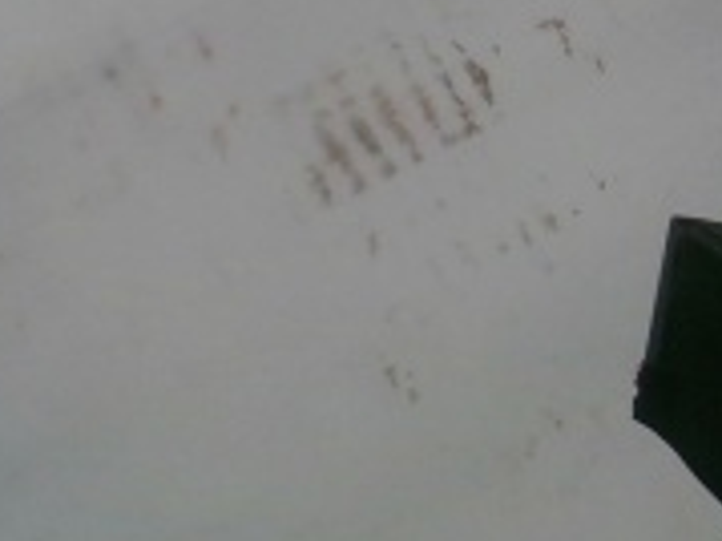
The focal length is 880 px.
Could you estimate how far the point at (594, 260) is from the camera? (Unit: m) Just the number. Answer: 0.325
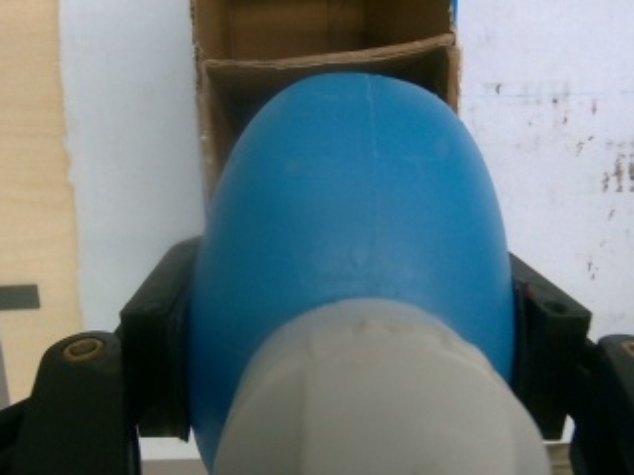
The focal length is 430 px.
Could you estimate how far the point at (78, 42) is from the camera? (Unit: m) Just the number. Answer: 0.307
